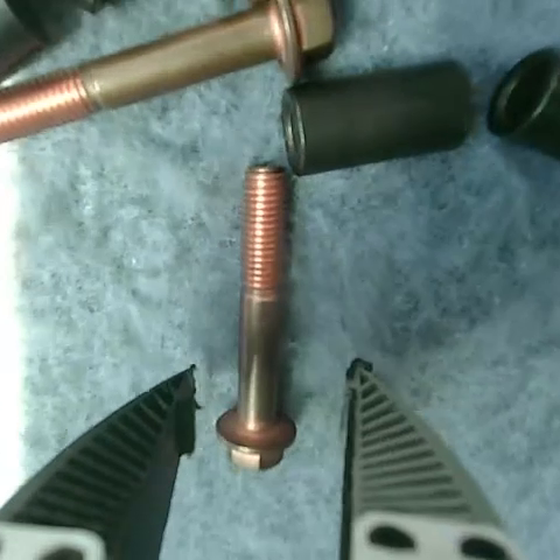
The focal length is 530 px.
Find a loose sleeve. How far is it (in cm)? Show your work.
Pixel: (382, 114)
Edge pixels: (283, 132), (471, 100)
Size in the image = sqrt((471 - 283)**2 + (132 - 100)**2) = 191 px
Real size ~ 3.6 cm
Depth = focal length * real size / size in the image = 530 * 3.6 / 191 = 10.0 cm
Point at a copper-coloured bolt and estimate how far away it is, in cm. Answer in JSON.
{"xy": [261, 281], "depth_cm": 12.4}
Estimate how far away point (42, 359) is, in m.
0.14
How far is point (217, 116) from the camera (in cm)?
11.2
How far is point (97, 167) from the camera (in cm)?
11.6
